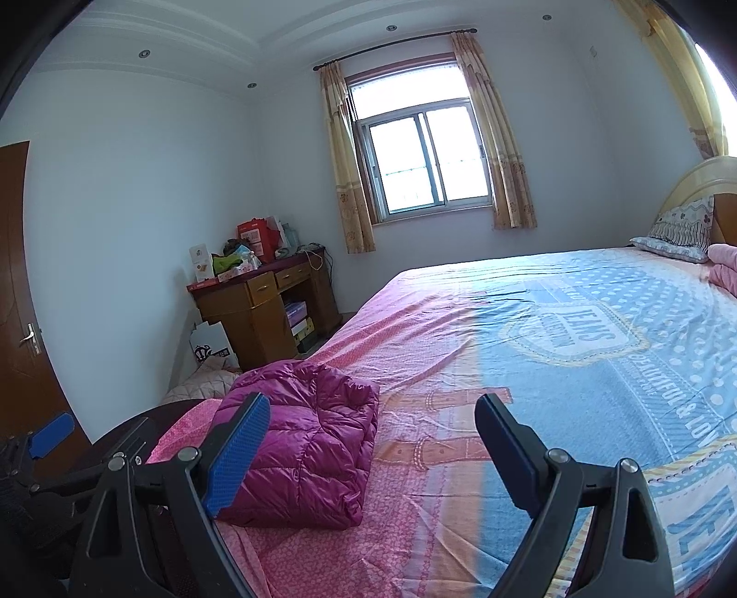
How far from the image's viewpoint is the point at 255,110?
2.232 meters

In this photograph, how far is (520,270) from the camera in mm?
1070

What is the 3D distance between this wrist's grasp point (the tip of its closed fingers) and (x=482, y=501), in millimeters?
223

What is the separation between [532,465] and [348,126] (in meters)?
2.553

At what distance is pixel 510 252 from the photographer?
2.039 m

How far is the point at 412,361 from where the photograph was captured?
0.578m

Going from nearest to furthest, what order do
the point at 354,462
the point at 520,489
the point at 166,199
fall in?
the point at 520,489, the point at 354,462, the point at 166,199

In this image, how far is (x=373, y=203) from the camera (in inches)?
90.16

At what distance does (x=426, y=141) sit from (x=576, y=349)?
2204mm

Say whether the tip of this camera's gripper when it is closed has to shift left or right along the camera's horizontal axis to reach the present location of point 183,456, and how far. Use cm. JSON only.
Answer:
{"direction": "left", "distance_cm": 6.2}

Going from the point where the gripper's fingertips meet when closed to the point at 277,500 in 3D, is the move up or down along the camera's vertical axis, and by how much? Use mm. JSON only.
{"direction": "down", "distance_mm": 150}

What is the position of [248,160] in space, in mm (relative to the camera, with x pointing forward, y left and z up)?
(2269, 1185, 1509)

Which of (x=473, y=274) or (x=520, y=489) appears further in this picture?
(x=473, y=274)

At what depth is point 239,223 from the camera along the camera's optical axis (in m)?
2.191

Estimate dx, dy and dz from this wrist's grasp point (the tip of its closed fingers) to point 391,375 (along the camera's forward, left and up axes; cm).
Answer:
(41.4, -4.0, -7.9)

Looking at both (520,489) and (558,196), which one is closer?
(520,489)

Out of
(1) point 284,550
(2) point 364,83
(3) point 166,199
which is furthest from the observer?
(2) point 364,83

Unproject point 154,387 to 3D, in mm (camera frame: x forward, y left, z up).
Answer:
(1331, 1327, -437)

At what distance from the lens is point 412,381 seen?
19.82 inches

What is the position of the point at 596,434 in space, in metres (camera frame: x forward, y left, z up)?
(0.256, -0.293, -0.154)

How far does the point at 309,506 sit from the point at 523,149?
243.7 cm

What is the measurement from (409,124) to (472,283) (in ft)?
5.943

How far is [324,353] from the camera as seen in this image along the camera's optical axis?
68.6cm

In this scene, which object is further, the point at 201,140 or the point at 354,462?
the point at 201,140

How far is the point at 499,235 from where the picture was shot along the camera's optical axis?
2.029m

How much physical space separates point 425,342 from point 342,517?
0.467m

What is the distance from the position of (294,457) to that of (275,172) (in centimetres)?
276.8
